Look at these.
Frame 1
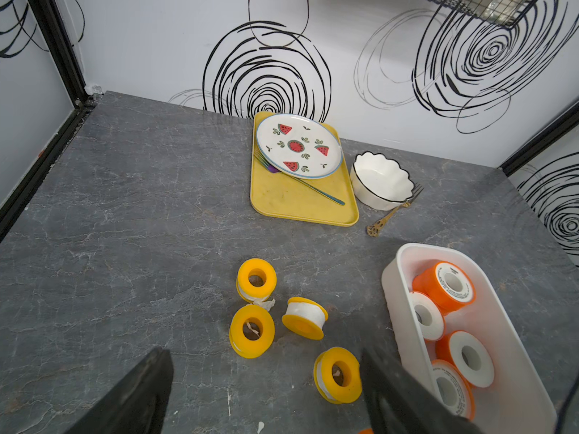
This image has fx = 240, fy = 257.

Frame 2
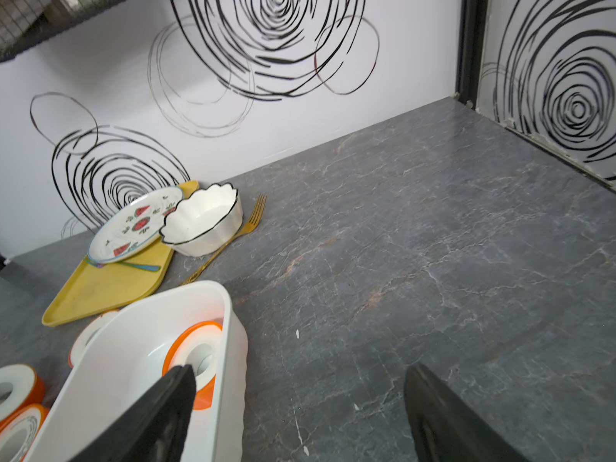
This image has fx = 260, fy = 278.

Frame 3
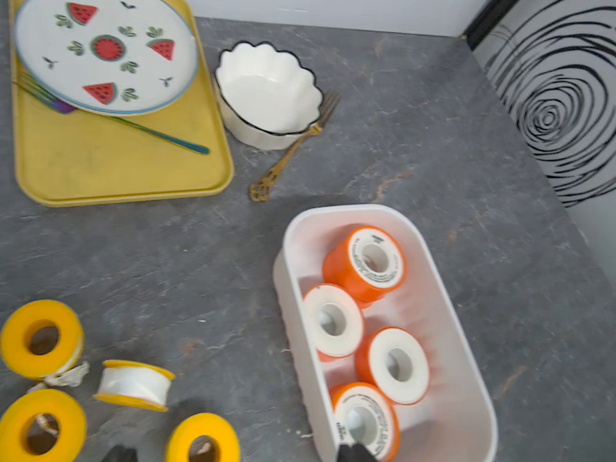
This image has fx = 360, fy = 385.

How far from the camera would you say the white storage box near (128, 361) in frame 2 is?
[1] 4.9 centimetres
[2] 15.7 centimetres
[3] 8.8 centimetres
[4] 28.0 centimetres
4
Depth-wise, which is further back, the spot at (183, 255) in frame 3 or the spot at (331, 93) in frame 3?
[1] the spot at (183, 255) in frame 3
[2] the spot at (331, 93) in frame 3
2
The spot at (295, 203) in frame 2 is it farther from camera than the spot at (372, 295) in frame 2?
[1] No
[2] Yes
2
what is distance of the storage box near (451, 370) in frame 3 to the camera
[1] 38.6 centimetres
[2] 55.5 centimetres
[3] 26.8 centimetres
1
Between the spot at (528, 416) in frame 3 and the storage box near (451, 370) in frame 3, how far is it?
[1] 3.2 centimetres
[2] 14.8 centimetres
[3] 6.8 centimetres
2
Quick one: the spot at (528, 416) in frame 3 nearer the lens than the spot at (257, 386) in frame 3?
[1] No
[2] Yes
1
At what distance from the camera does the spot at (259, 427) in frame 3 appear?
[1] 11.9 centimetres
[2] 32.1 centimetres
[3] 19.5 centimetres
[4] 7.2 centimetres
2
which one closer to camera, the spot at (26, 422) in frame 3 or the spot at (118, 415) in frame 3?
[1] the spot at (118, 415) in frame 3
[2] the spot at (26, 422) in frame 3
2
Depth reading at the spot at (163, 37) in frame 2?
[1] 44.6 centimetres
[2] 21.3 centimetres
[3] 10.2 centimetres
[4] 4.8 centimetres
1
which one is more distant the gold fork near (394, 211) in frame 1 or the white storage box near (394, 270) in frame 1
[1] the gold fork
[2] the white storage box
1
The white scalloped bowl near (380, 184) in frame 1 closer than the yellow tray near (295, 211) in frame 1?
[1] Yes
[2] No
2
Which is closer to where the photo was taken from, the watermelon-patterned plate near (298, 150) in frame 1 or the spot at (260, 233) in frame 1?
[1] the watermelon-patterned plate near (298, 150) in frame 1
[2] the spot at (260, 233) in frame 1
2
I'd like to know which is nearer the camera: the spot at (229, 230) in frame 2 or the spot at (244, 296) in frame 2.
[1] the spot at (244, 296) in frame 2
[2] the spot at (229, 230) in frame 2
1
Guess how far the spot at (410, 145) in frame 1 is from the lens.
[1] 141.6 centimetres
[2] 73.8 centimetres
2
